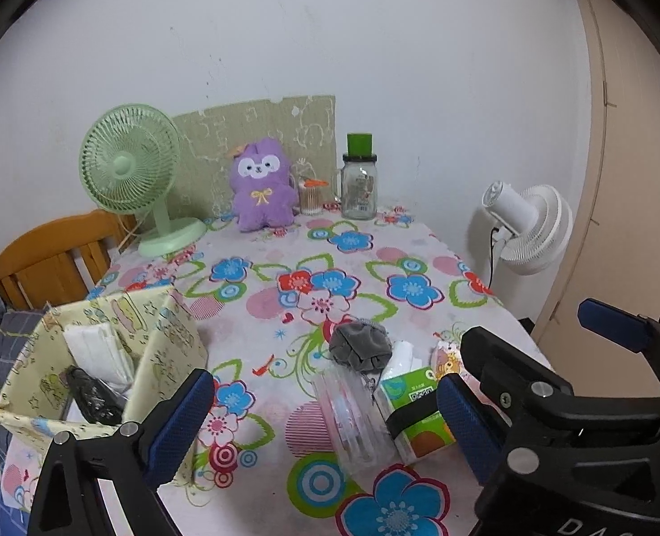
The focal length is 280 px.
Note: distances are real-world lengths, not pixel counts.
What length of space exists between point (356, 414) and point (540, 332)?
1399 millimetres

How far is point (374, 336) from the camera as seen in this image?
0.837 feet

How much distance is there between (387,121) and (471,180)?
0.32m

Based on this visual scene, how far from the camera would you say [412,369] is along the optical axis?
9.99 inches

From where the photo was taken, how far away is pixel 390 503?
0.470ft

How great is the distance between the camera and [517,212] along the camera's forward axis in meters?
0.61

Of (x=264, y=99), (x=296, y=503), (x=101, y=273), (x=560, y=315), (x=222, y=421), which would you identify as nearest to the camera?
(x=296, y=503)

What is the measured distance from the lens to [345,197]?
0.57 meters

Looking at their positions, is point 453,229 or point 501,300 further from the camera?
point 501,300

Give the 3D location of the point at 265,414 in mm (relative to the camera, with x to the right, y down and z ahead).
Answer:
(-58, 129, 216)

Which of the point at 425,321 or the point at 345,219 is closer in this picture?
the point at 425,321

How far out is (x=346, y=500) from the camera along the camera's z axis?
14.8 cm

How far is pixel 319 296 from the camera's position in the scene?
0.36 m

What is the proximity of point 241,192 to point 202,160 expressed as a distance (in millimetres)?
173

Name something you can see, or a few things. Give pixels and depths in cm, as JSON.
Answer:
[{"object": "purple plush toy", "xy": [263, 187], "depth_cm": 54.2}, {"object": "pale yellow patterned fabric box", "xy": [164, 343], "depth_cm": 17.6}, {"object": "bench", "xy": [415, 249], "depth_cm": 47.5}, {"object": "green lid", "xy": [360, 144], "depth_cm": 51.9}, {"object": "green desk fan", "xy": [131, 169], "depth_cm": 36.7}]

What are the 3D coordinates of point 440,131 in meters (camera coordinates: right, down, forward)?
(0.304, -0.382, 0.652)

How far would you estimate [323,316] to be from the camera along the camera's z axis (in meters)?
0.33

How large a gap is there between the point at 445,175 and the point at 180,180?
28.32 inches
